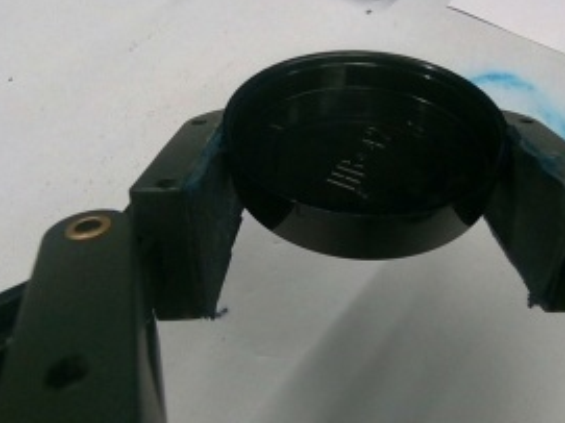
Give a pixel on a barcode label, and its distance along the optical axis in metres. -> Not in frame.
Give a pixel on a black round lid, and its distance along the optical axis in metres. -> (363, 148), 0.114 m
